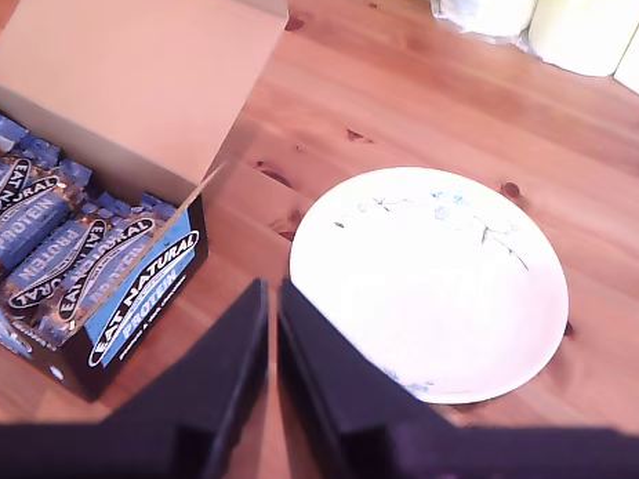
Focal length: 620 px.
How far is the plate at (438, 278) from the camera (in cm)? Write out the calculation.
Real size ≈ 19.2 cm
Edge pixels: (342, 182), (534, 374)
Apparent size = √((534 − 342)² + (374 − 182)²) = 272 px
Depth = focal length × real size / apparent size = 620 × 19.2 / 272 = 43.8 cm
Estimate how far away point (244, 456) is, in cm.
9.5
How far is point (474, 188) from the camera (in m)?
0.503
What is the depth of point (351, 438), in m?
0.069
